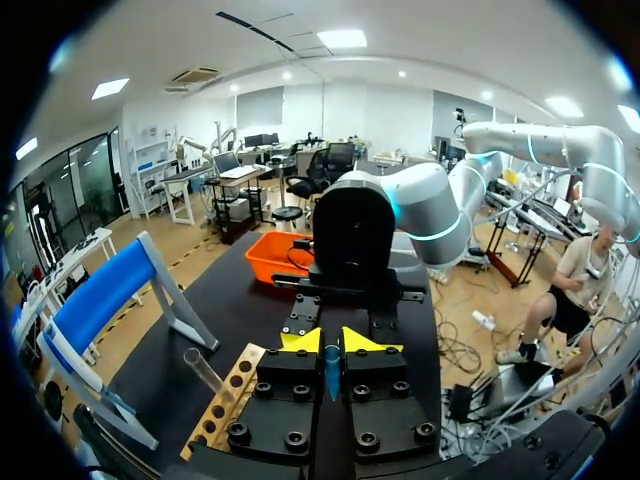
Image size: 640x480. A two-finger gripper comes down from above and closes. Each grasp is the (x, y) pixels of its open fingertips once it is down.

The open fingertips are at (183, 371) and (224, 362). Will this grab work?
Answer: Yes

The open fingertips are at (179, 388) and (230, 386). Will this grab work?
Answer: No

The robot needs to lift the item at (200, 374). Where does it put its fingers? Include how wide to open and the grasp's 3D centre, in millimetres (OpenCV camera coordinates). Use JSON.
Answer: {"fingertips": [[190, 379], [215, 357]], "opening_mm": 42, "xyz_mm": [-144, 133, 180]}

